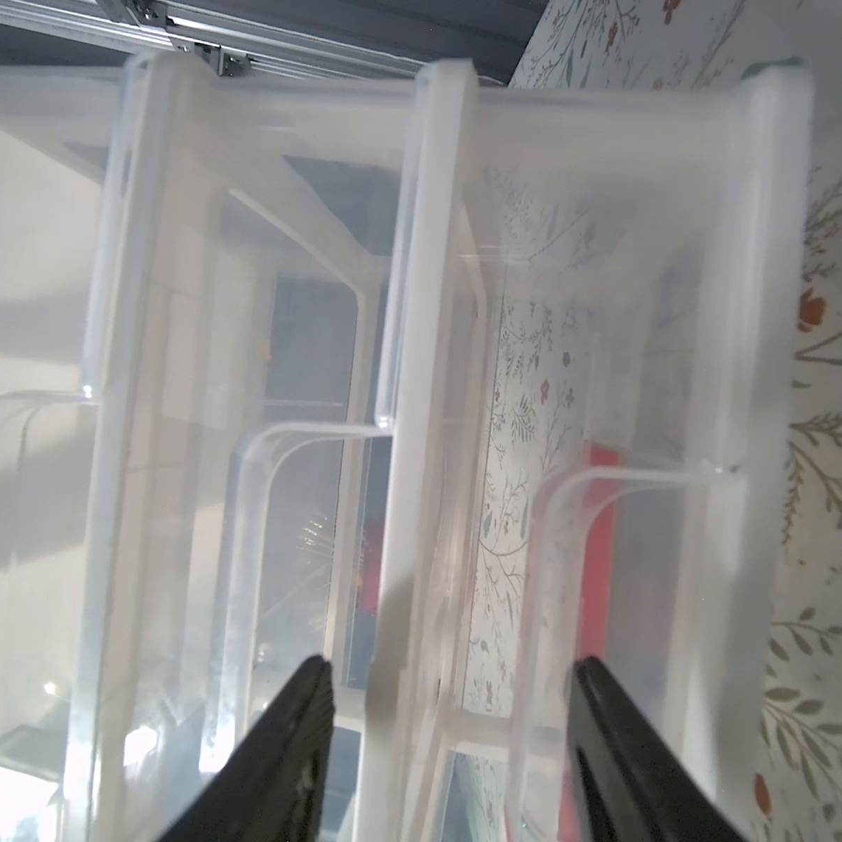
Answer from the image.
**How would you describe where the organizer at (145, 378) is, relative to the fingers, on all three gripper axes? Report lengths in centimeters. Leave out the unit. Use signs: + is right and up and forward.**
[-7.0, +4.8, +3.4]

